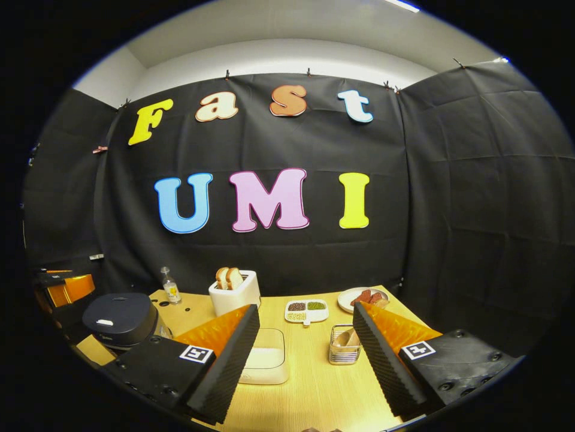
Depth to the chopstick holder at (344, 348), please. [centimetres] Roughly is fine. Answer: It's 31cm away.
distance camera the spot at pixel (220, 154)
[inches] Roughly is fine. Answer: About 33in.
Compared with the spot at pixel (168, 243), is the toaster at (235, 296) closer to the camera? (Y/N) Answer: Y
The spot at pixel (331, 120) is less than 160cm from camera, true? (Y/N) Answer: Y
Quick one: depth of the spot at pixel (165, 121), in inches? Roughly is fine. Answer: About 31in from the camera.
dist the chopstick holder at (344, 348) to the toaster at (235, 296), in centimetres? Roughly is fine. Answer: approx 37cm
